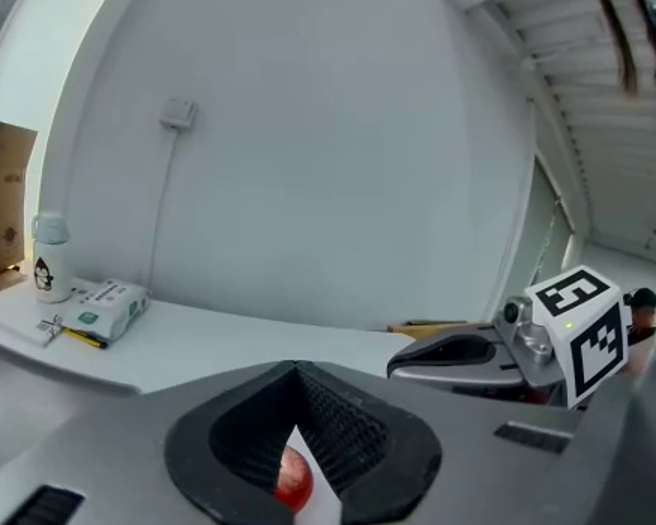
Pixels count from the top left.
pixel <326, 432>/pixel <379, 162> farther from lens:
pixel <379, 162>
depth of pixel <376, 357> (inches):
23
pixel <428, 350> camera distance (inches):
8
direct distance pixel <428, 350>–pixel <326, 432> (inches):
6
